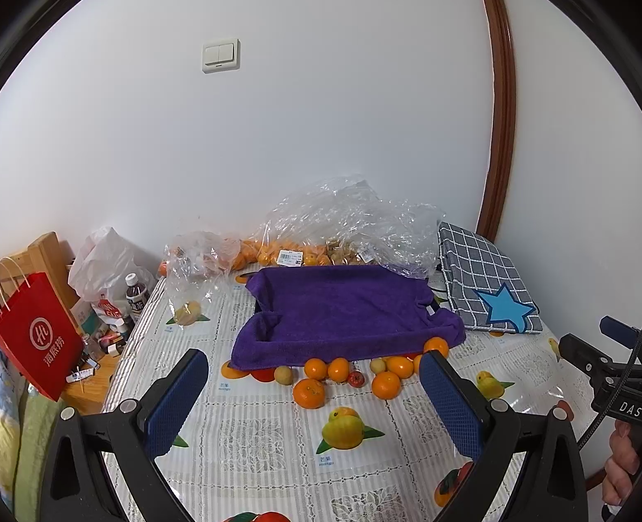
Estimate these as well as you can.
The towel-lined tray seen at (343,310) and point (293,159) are 15.0 in apart.
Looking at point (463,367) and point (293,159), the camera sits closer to point (463,367).
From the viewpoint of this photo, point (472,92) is 21.0 in away.
